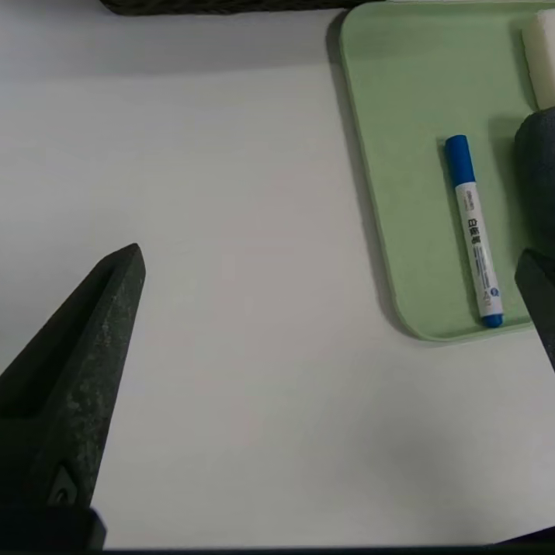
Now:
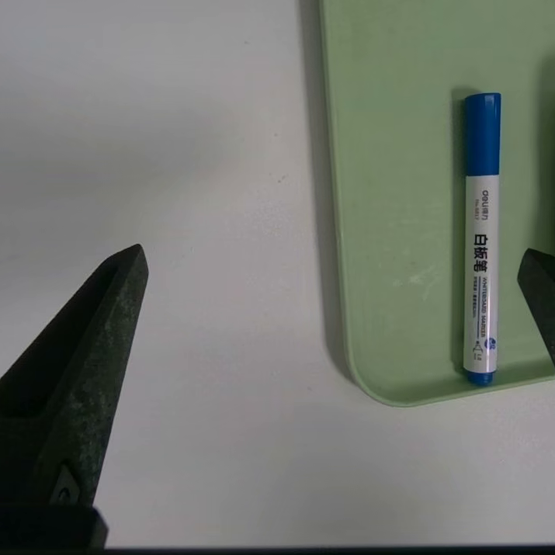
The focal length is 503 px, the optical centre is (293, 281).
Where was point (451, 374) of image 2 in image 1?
[473, 325]
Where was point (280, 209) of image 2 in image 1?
[338, 213]
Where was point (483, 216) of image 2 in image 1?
[471, 207]
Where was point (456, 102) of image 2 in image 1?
[439, 144]
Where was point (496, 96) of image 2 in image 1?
[463, 137]
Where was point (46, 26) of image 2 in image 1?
[195, 117]
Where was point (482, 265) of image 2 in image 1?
[477, 239]
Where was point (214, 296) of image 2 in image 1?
[301, 269]
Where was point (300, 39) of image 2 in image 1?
[339, 116]
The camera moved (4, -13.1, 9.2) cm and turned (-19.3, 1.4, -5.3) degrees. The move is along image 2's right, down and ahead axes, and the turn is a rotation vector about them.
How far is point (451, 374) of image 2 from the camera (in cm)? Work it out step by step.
In image 1: (473, 325)
Lens distortion: small
Without the rotation = (473, 325) rotated by (19.3, -1.4, 5.3) degrees = (466, 170)
Disparity in y = 170 - 374 = -204 px
Pixels from centre = 170 - 281 = -111 px
Depth = (focal length × move down - pixels from centre × move ahead) / disparity = (503 × (-13.1) - (-111) × 9.2) / (-204) = (-6589.3 - (-1021.2)) / (-204) = -5568.1 / (-204) = 27.3 cm
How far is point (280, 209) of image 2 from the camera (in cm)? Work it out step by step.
In image 1: (338, 213)
Lens distortion: small
Without the rotation = (338, 213) rotated by (19.3, -1.4, 5.3) degrees = (345, 30)
Disparity in y = 30 - 209 = -179 px
Pixels from centre = 30 - 281 = -251 px
Depth = (focal length × move down - pixels from centre × move ahead) / disparity = (503 × (-13.1) - (-251) × 9.2) / (-179) = (-6589.3 - (-2309.2)) / (-179) = -4280.1 / (-179) = 23.9 cm
